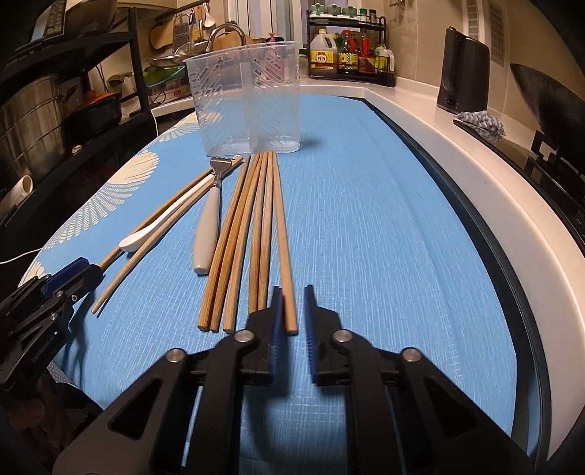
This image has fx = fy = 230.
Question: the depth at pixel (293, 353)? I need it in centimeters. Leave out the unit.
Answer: 10.7

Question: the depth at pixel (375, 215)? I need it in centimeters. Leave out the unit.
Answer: 18.3

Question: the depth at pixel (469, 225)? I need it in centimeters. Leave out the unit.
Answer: 16.7

